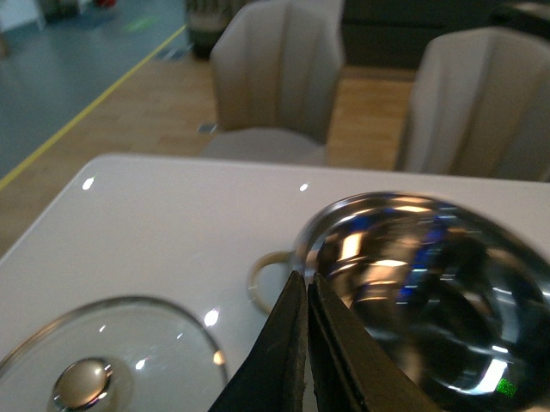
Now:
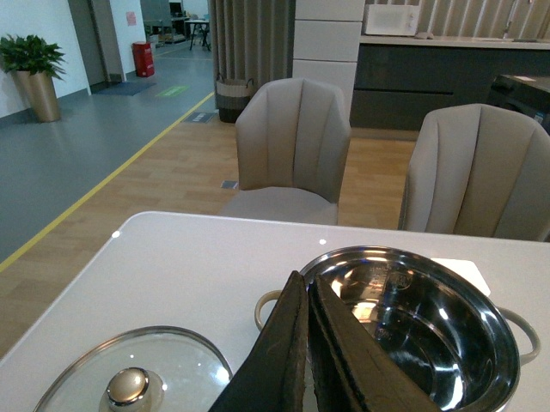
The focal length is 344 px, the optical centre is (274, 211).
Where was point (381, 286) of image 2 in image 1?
[406, 241]
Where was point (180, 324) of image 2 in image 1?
[154, 291]
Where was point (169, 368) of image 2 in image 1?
[142, 348]
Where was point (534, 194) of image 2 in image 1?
[546, 131]
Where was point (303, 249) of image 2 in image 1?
[298, 196]
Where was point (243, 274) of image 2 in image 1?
[228, 227]
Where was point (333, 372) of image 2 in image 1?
on the gripper
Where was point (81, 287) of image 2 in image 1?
[27, 250]
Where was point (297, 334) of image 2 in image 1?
on the gripper
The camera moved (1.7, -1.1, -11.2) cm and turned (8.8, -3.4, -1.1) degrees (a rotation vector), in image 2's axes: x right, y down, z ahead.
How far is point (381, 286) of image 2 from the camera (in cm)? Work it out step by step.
Same point in image 1: (406, 241)
Lens distortion: small
With the camera's turn undone = (406, 241) rotated by (-8.8, 3.4, 1.1) degrees = (433, 300)
Disparity in x = 433 - 381 = 52 px
Pixels from centre = 433 - 274 = 159 px
Depth = (focal length × move right - pixels from centre × move ahead) / disparity = (344 × 1.7 - 159 × (-11.2)) / 52 = (584.8 - (-1780.8)) / 52 = 2365.6 / 52 = 45.5 cm
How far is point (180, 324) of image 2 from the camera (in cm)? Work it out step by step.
Same point in image 1: (154, 291)
Lens distortion: small
With the camera's turn undone = (154, 291) rotated by (-8.8, 3.4, 1.1) degrees = (169, 345)
Disparity in y = 345 - 324 = 21 px
Pixels from centre = 345 - 211 = 134 px
Depth = (focal length × move down - pixels from centre × move ahead) / disparity = (344 × (-1.1) - 134 × (-11.2)) / 21 = (-378.4 - (-1500.8)) / 21 = 1122.4 / 21 = 53.4 cm
